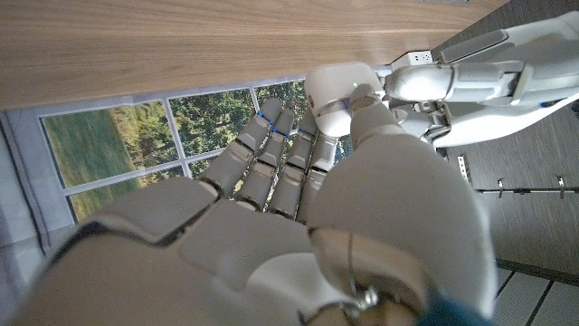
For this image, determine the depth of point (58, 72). roughly 11.6 in
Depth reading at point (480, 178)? roughly 65.5 in
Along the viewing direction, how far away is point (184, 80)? roughly 16.3 in
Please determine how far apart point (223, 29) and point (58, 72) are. roughly 9.7 in
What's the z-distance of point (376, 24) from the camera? roughly 18.1 in
